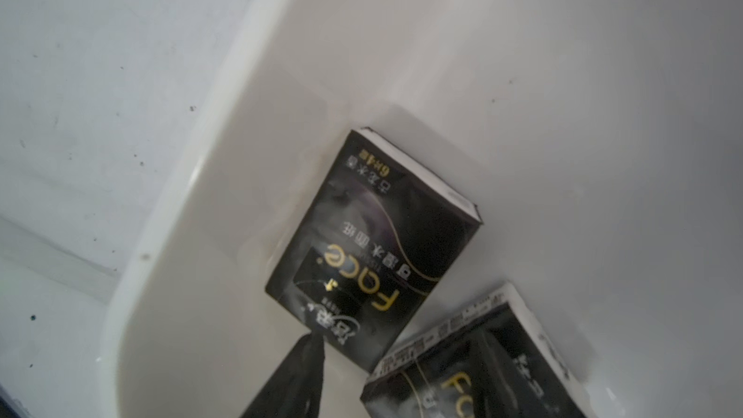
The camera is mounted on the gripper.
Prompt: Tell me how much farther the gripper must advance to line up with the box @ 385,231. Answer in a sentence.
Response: The fingertips would come level with the box @ 385,231 after a forward move of 14 mm.

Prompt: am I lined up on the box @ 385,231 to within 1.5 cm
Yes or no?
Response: no

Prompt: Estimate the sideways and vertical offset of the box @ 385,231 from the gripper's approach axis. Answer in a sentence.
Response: In gripper coordinates, pointing the fingers straight at the box @ 385,231 calls for a shift of 5 mm left and 31 mm up.

